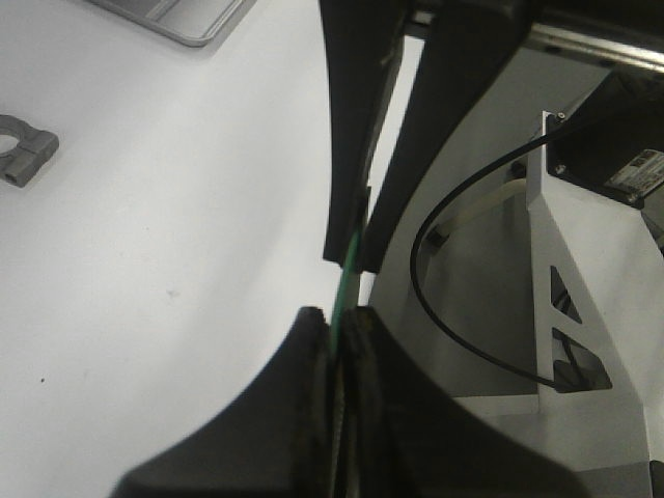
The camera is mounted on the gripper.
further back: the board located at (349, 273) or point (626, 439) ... point (626, 439)
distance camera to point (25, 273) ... 27.5 cm
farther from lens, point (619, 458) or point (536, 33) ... point (619, 458)
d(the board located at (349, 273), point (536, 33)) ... 7.6 cm
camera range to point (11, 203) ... 29.4 cm
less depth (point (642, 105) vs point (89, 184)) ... point (89, 184)
